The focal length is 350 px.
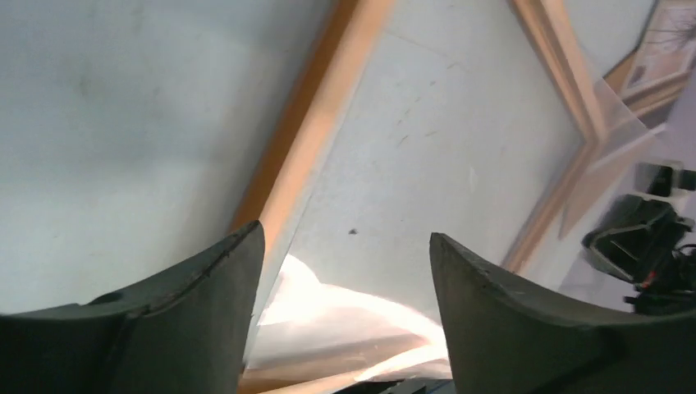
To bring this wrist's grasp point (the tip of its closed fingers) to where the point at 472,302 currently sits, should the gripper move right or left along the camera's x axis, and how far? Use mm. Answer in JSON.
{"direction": "right", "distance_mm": 36}

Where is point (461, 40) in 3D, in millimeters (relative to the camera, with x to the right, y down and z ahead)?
(75, -106, 235)

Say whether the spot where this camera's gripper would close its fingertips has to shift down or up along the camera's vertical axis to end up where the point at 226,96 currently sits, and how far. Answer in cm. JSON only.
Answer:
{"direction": "up", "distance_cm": 6.3}

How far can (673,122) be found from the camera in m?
0.74

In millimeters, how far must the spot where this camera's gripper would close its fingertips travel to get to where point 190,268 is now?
67

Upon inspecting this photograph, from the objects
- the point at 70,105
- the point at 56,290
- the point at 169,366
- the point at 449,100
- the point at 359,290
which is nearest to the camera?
the point at 169,366

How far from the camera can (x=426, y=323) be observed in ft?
1.34

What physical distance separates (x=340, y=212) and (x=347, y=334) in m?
0.13

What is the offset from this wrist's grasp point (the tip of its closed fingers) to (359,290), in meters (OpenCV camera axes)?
(0.009, 0.057, 0.138)

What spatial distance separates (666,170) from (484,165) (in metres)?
0.27

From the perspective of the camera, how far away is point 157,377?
0.07 m

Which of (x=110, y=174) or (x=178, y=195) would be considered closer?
(x=110, y=174)

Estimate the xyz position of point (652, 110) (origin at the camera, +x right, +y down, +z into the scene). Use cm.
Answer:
(55.5, -16.2, 63.9)

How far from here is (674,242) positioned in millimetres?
402

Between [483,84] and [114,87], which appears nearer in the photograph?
[114,87]

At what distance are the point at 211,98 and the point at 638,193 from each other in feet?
1.73

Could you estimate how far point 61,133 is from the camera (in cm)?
12.3

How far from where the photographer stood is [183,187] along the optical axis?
0.16 metres

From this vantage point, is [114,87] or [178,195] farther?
[178,195]

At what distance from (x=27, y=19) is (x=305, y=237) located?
15.6cm

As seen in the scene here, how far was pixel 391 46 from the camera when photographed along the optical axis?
200 mm

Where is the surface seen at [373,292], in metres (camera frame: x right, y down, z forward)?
(0.020, 0.080, 0.302)

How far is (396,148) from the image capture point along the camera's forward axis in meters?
0.24

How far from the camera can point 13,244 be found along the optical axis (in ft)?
0.42

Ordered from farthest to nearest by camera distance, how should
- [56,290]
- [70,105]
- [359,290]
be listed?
[359,290] > [56,290] > [70,105]

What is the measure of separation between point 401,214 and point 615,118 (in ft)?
1.50

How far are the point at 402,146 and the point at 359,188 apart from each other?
4.3 centimetres
